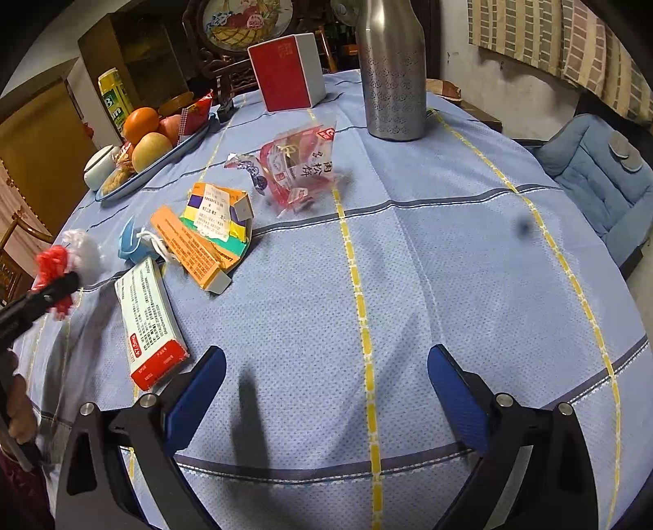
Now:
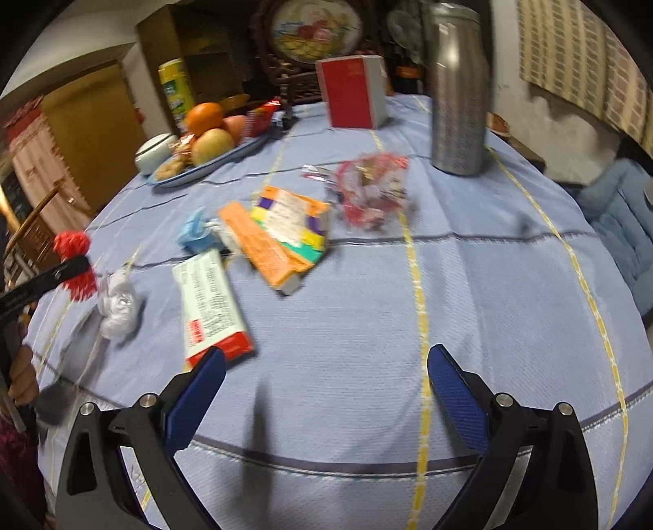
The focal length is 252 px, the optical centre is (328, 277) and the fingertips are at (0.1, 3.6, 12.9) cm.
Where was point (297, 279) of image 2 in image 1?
[226, 275]
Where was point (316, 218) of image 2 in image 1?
[236, 208]
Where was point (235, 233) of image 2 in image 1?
[165, 238]
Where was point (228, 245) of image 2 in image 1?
[160, 251]
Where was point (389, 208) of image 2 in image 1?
[319, 184]
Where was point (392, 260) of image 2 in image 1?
[323, 240]
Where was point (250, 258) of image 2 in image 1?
[181, 261]
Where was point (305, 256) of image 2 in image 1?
[232, 250]
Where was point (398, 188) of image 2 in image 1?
[322, 162]
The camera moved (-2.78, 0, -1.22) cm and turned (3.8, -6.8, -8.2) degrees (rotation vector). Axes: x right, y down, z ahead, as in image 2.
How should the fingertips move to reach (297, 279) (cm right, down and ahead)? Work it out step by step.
In image 1: (226, 275)
Lens distortion: too large to triangulate
Depth ≈ 17.9 cm
Right of the camera = (x - centre x) * depth / focal length = (297 - 328) * 17.9 / 252 = -2.2 cm
Down from the camera = (y - centre y) * depth / focal length = (279 - 277) * 17.9 / 252 = 0.1 cm
Offset = (right, down, depth) - fingertips = (-2.2, 0.1, 17.9) - (0.1, 3.6, 12.9) = (-2.3, -3.5, 5.0) cm
Between the fingers? no
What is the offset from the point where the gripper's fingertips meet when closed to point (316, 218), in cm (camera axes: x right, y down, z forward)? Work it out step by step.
In image 1: (236, 208)
Lens distortion: too large to triangulate
Depth ≈ 18.4 cm
Right of the camera = (x - centre x) * depth / focal length = (316 - 328) * 18.4 / 252 = -0.9 cm
Down from the camera = (y - centre y) * depth / focal length = (218 - 277) * 18.4 / 252 = -4.3 cm
Offset = (right, down, depth) - fingertips = (-0.9, -4.3, 18.4) - (0.1, 3.6, 12.9) = (-1.0, -7.9, 5.5) cm
Between the fingers? no
